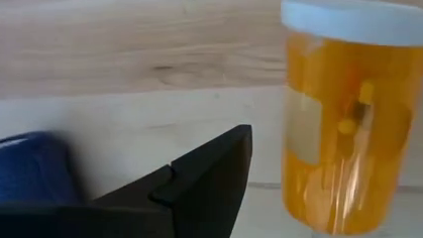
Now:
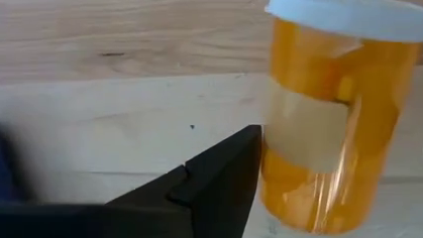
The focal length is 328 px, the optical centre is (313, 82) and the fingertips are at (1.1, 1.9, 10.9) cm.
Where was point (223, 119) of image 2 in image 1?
[268, 128]
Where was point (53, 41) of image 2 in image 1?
[109, 56]
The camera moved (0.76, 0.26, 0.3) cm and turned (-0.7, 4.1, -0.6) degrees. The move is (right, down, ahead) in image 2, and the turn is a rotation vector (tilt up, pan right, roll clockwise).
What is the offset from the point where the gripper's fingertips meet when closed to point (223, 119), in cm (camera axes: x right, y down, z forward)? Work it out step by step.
Match in image 1: (268, 128)
Lens distortion: small
Corrected for the turn = (268, 128) rotated by (0.7, -4.1, 0.6) degrees = (243, 124)
Shift in x = 243 - 223 = 20 px
Pixels from centre = 243 - 313 = -70 px
Depth = (focal length * move right - pixels from centre * move ahead) / shift = (328 * 0.76 - (-70) * 0.3) / 20 = (249.28 - (-21)) / 20 = 270.28 / 20 = 13.5 cm
Right of the camera = (x - centre x) * depth / focal length = (223 - 313) * 13.5 / 328 = -3.7 cm
Down from the camera = (y - centre y) * depth / focal length = (119 - 82) * 13.5 / 328 = 1.5 cm
From the fingertips = (right, down, depth) - fingertips = (-3.7, 1.5, 13.5) - (1.1, 1.9, 10.9) = (-4.8, -0.4, 2.6) cm
Between the fingers? no
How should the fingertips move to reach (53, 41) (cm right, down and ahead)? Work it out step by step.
Match in image 1: (109, 56)
Lens distortion: small
Corrected for the turn = (109, 56) rotated by (0.7, -4.1, 0.6) degrees = (75, 48)
Shift in x = 75 - 53 = 22 px
Pixels from centre = 75 - 313 = -238 px
Depth = (focal length * move right - pixels from centre * move ahead) / shift = (328 * 0.76 - (-238) * 0.3) / 22 = (249.28 - (-71.4)) / 22 = 320.68 / 22 = 14.6 cm
Right of the camera ~ -11.8 cm
Down from the camera ~ -1.8 cm
From the fingertips = (right, down, depth) - fingertips = (-11.8, -1.8, 14.6) - (1.1, 1.9, 10.9) = (-12.9, -3.7, 3.7) cm
Between the fingers? no
